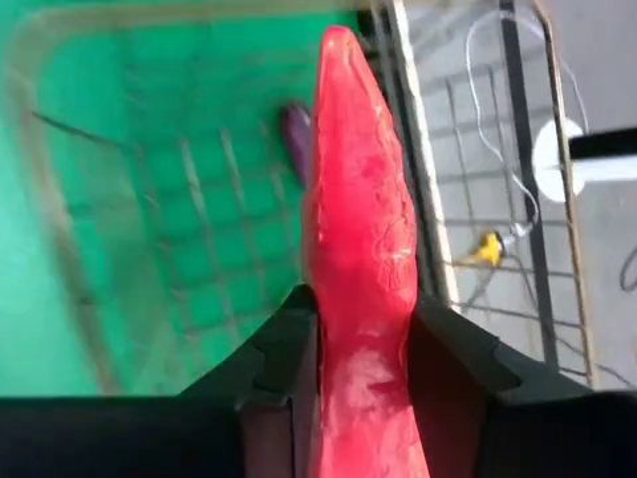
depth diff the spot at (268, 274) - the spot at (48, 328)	4.8 cm
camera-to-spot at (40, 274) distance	23.4 cm
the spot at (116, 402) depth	3.6 cm
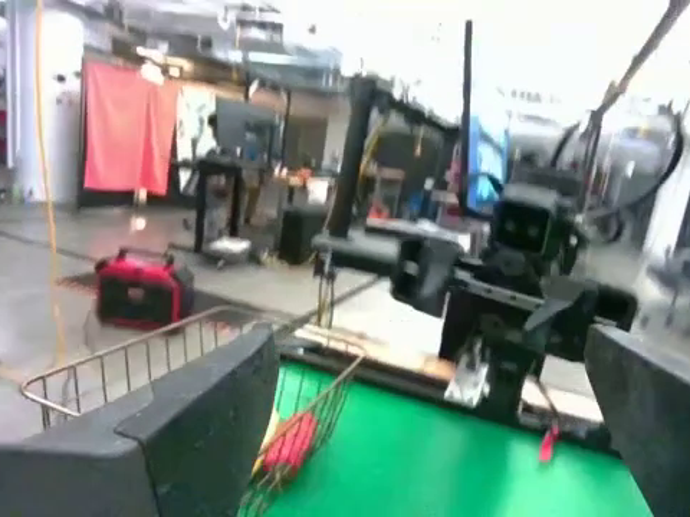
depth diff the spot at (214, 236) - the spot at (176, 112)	-77.8 cm
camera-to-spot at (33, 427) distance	187.3 cm
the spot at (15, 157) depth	516.7 cm
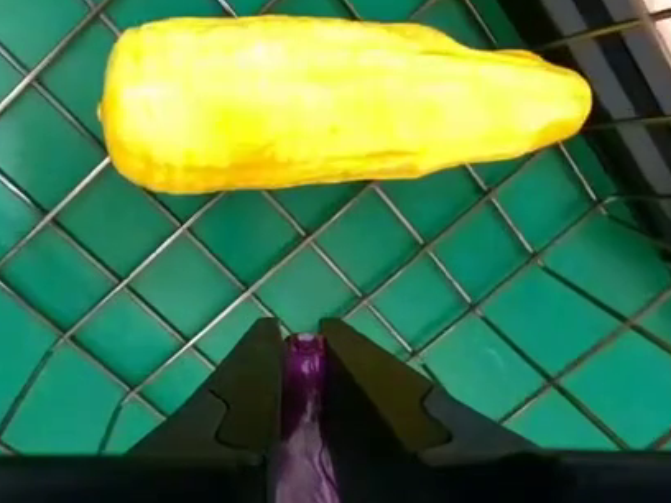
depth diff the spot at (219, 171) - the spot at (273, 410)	5.0 cm
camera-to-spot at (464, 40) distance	16.1 cm
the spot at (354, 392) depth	8.1 cm
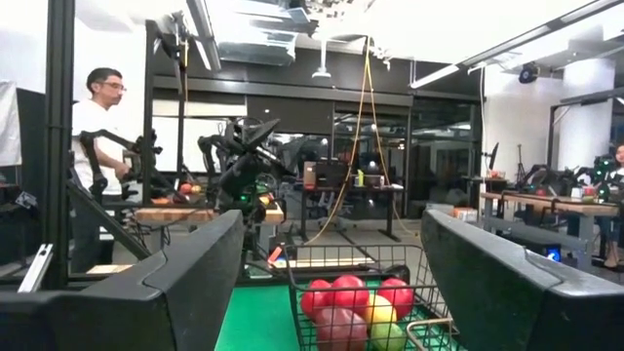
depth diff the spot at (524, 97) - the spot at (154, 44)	288.9 cm
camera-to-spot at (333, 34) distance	370.6 cm
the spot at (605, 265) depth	280.1 cm
